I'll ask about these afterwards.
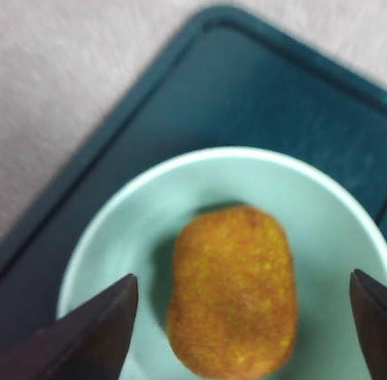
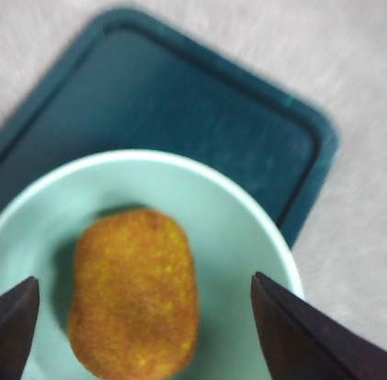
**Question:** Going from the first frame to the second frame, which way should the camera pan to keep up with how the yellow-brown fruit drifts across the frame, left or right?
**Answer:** Left.

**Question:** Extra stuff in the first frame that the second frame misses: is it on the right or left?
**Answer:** Left.

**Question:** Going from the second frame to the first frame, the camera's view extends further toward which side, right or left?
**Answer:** Left.

